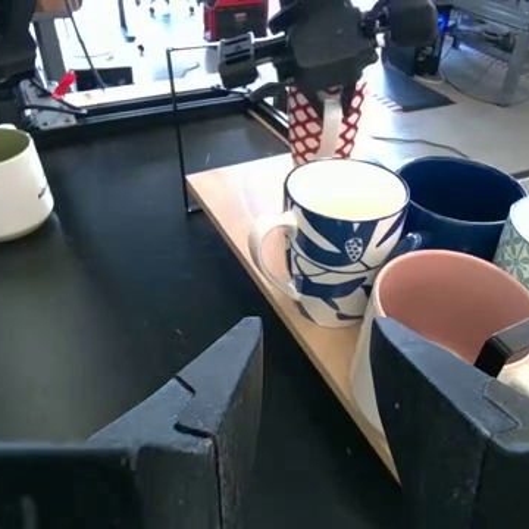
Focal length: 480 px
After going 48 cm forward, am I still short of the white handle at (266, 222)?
No
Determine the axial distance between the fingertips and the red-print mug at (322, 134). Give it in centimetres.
36.1 cm along the approach axis.
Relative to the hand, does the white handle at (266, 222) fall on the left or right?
Left, as far as I can tell.
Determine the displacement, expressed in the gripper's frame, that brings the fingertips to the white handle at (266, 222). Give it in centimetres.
Shift 1.9 cm to the left, 2.6 cm down and 19.8 cm forward.
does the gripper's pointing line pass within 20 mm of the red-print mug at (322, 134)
No
